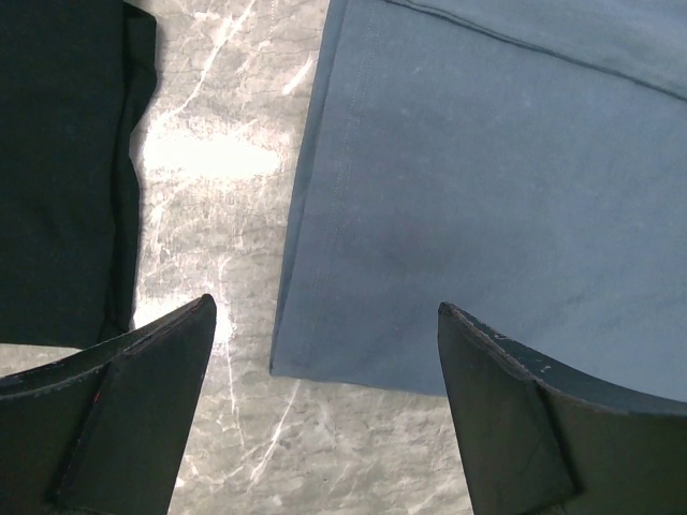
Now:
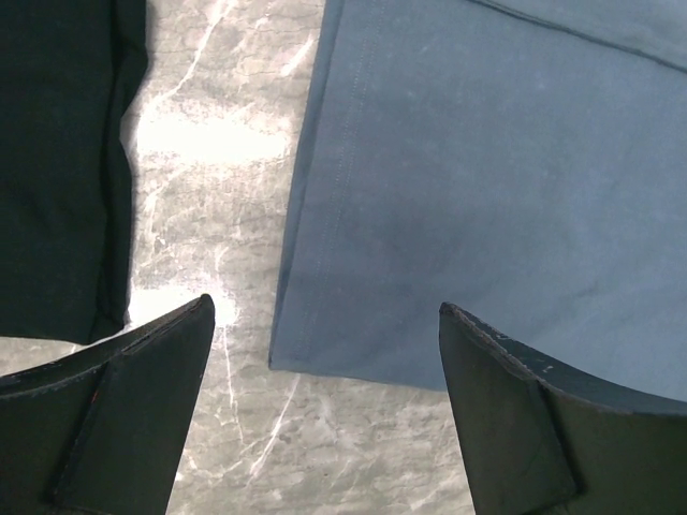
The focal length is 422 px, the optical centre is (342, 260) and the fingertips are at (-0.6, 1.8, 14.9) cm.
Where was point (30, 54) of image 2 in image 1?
[47, 74]
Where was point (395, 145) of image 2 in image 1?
[390, 159]
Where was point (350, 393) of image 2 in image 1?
[348, 399]
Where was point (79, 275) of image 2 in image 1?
[89, 283]
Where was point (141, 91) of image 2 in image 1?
[149, 109]
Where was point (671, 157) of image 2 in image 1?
[650, 170]
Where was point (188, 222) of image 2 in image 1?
[192, 233]
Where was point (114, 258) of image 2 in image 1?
[121, 267]
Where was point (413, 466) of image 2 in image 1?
[410, 470]
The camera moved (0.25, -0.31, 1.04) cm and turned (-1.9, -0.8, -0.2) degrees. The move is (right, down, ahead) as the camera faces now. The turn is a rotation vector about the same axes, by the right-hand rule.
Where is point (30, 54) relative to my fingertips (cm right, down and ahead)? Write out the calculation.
In image 1: (47, 74)
Lens distortion: small
Corrected for the turn = (47, 74) rotated by (1.9, 0.8, 0.2) degrees = (52, 58)
Disparity in x = 52 - 30 = 22 px
Pixels from centre = 52 - 342 = -290 px
Depth = (focal length · move right - pixels from centre · move ahead) / disparity = (422 · 0.25 - (-290) · 1.04) / 22 = (105.5 - (-301.6)) / 22 = 407.1 / 22 = 18.5 cm
Right of the camera ≈ -13.9 cm
Down from the camera ≈ -9.2 cm
Offset = (right, down, depth) - fingertips = (-13.9, -9.2, 18.5) - (-0.6, 1.8, 14.9) = (-13.3, -11.0, 3.6) cm
Would closing now pinch that exact spot? no
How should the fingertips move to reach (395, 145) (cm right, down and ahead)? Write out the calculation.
In image 1: (390, 159)
Lens distortion: small
Corrected for the turn = (390, 159) rotated by (1.9, 0.8, 0.2) degrees = (397, 144)
Disparity in x = 397 - 395 = 2 px, too small to triangulate
Estimated depth ≈ 24.5 cm
Right of the camera = (x - centre x) · depth / focal length = (395 - 342) · 24.5 / 422 = 3.1 cm
Down from the camera = (y - centre y) · depth / focal length = (145 - 260) · 24.5 / 422 = -6.7 cm
Offset = (right, down, depth) - fingertips = (3.1, -6.7, 24.5) - (-0.6, 1.8, 14.9) = (3.7, -8.5, 9.6) cm
Would closing now pinch that exact spot? no
